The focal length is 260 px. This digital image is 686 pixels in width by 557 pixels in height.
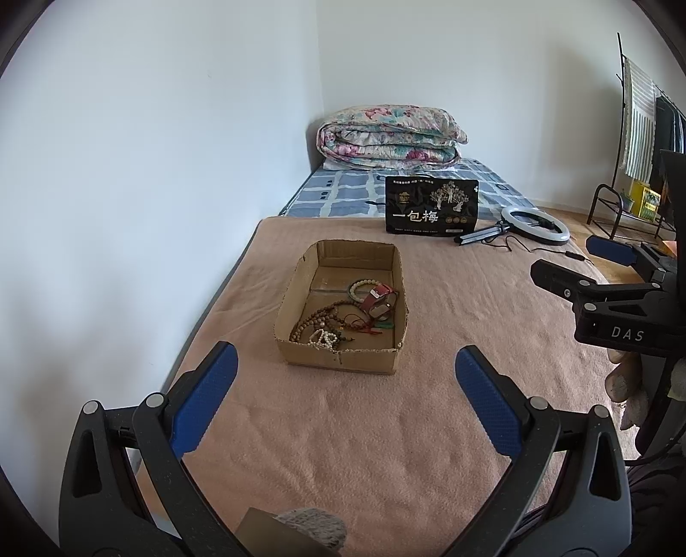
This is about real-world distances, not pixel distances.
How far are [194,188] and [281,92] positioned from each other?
600 mm

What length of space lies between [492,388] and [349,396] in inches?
10.81

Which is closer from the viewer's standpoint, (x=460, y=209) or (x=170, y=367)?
(x=170, y=367)

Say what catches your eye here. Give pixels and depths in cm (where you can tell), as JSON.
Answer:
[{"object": "cardboard box", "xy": [343, 358], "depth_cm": 32.0}, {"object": "pink blanket", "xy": [386, 429], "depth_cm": 27.8}, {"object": "black pouch", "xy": [431, 206], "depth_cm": 60.7}, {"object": "jewelry", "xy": [354, 313], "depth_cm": 43.7}, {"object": "ring light", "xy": [536, 225]}]

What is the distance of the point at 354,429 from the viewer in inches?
11.04

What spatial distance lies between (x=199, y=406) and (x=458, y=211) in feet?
2.130

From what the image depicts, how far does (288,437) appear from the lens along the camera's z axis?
272 millimetres

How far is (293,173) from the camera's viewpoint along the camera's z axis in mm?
997

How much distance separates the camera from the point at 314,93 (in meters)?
1.227

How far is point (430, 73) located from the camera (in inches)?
49.51

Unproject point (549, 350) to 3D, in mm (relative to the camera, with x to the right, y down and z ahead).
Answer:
(345, 135, 329)

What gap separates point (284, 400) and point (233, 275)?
1.049 feet

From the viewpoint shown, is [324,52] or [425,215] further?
[324,52]

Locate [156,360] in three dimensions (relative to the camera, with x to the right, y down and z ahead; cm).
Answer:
(-29.6, 14.3, 32.4)

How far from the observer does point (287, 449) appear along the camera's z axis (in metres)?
0.259

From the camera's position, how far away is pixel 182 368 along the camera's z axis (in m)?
0.346

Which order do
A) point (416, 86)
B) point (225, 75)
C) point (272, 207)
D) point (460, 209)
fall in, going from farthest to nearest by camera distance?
point (416, 86) > point (272, 207) > point (460, 209) > point (225, 75)

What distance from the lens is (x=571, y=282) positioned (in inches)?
4.55
